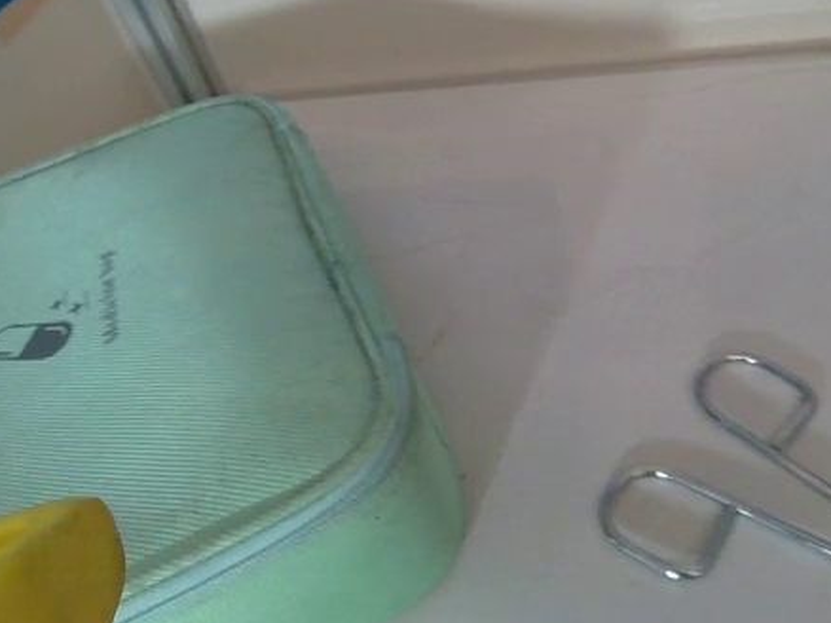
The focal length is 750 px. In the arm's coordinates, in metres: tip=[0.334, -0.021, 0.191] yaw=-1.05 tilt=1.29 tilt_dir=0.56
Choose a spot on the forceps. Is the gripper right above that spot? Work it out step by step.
Forceps: pixel (729, 508)
Where the gripper would land: below the image
Offset right in the image ≈ 0.062 m
Offset up in the image ≈ 0.097 m
Image right, in the arm's axes = (cos(yaw), sin(yaw)) = (cos(-1.05), sin(-1.05)) = (0.498, -0.867)
Image up, in the arm's axes = (-sin(yaw), cos(yaw)) = (0.867, 0.498)
Move = offset right · image right + offset up · image up = 0.062 · (0.498, -0.867) + 0.097 · (0.867, 0.498) = (0.115, -0.005) m
New position = tip + move = (0.334, -0.021) + (0.115, -0.005) = (0.449, -0.026) m
Distance to move = √(0.115² + (-0.005)²) = 0.115 m
Lined up (within 0.02 m)? 0.115 ≥ 0.02, so no
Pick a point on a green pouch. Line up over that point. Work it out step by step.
Green pouch: pixel (118, 373)
Where the gripper would land: below the image
Offset right in the image ≈ -0.142 m
Offset up in the image ≈ 0.116 m
Image right, in the arm's axes = (cos(yaw), sin(yaw)) = (cos(-1.05), sin(-1.05)) = (0.498, -0.867)
Image up, in the arm's axes = (-sin(yaw), cos(yaw)) = (0.867, 0.498)
Move = offset right · image right + offset up · image up = -0.142 · (0.498, -0.867) + 0.116 · (0.867, 0.498) = (0.030, 0.181) m
New position = tip + move = (0.334, -0.021) + (0.030, 0.181) = (0.364, 0.160) m
Distance to move = √(0.030² + 0.181²) = 0.183 m
Lined up before moving (within 0.02 m)? 0.183 ≥ 0.02, so no
